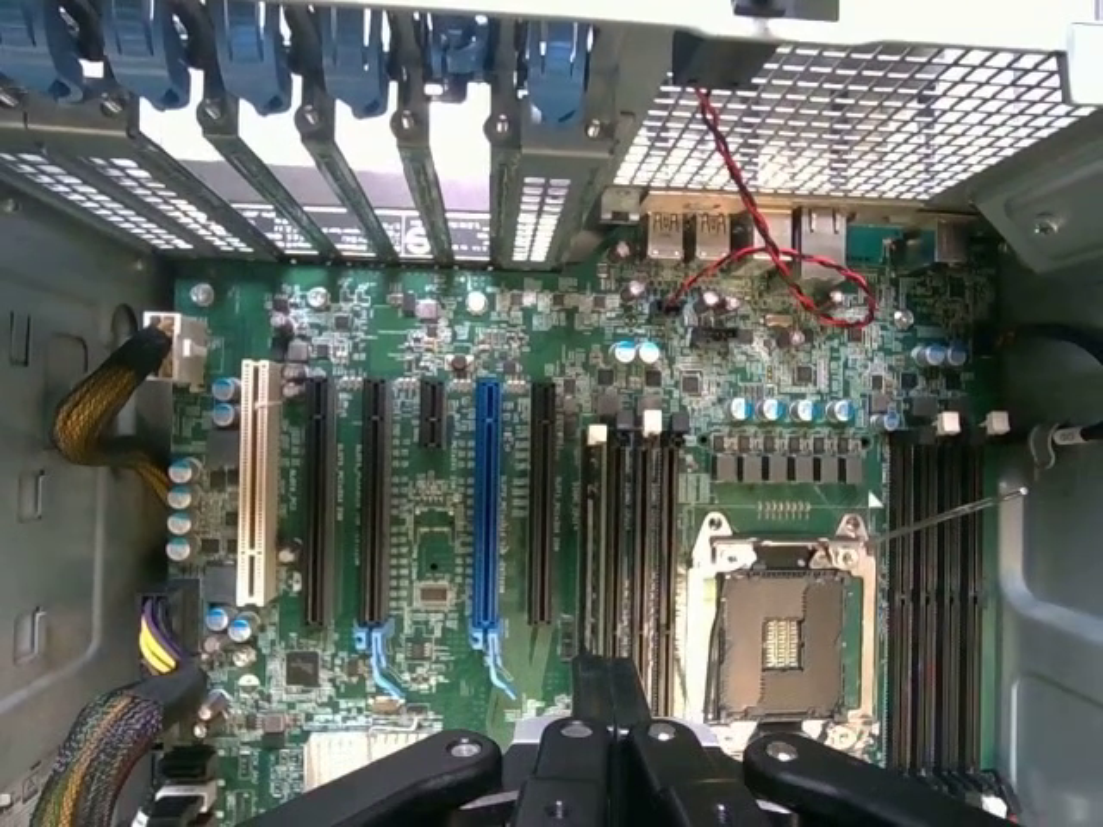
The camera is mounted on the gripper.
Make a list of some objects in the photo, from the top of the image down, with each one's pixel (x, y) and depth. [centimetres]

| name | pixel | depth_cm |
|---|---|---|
| blue plastic clip | [143, 49] | 12.8 |
| blue plastic clip | [455, 49] | 13.6 |
| blue plastic clip | [354, 55] | 13.2 |
| blue plastic clip | [557, 55] | 13.4 |
| blue plastic clip | [252, 57] | 13.0 |
| white PCI slot | [261, 379] | 23.5 |
| black RAM slot | [431, 391] | 24.7 |
| black PCIe slot | [376, 393] | 24.5 |
| black RAM slot | [543, 479] | 24.9 |
| green motherboard | [490, 479] | 24.8 |
| black PCIe slot | [664, 502] | 26.0 |
| black PCIe slot | [971, 547] | 26.8 |
| black RAM slot | [317, 564] | 24.1 |
| blue PCIe slot | [485, 615] | 24.7 |
| black PCIe slot | [595, 621] | 25.7 |
| blue plastic clip | [373, 640] | 23.8 |
| black PCIe slot | [900, 702] | 26.7 |

